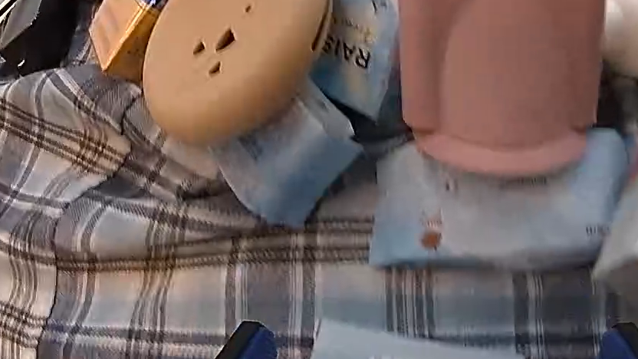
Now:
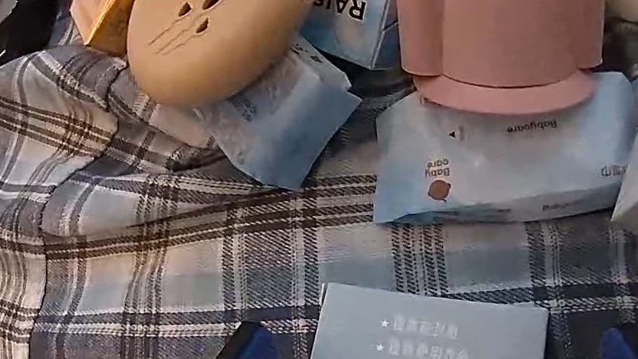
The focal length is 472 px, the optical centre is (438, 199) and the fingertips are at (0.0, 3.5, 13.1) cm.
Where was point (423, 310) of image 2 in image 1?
[409, 351]
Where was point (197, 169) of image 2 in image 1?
[205, 200]
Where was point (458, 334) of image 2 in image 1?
out of view
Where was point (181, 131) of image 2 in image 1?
[191, 162]
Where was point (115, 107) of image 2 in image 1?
[129, 133]
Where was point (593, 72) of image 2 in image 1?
[587, 131]
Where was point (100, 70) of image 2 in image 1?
[116, 95]
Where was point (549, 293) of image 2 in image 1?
[530, 339]
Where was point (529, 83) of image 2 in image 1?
[522, 142]
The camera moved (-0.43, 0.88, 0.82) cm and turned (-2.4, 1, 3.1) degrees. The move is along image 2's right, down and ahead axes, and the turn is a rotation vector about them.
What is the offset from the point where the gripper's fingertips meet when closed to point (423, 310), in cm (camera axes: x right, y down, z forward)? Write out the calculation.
In image 1: (409, 351)
Lens distortion: too large to triangulate
Depth ≈ 12.3 cm
Right of the camera = (x − centre x) × depth / focal length = (423 − 438) × 12.3 / 472 = -0.4 cm
Down from the camera = (y − centre y) × depth / focal length = (310 − 199) × 12.3 / 472 = 2.9 cm
Offset = (right, down, depth) − fingertips = (-0.4, 2.9, 12.3) − (0.0, 3.5, 13.1) = (-0.4, -0.6, -0.8) cm
Would the fingertips close on that exact spot? yes
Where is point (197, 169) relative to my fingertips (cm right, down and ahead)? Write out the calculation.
In image 1: (205, 200)
Lens distortion: too large to triangulate
Depth ≈ 15.0 cm
Right of the camera ≈ -8.5 cm
Down from the camera ≈ -1.0 cm
Offset = (right, down, depth) − fingertips = (-8.5, -1.0, 15.0) − (0.0, 3.5, 13.1) = (-8.5, -4.5, 1.9) cm
Would the fingertips close on that exact spot? no
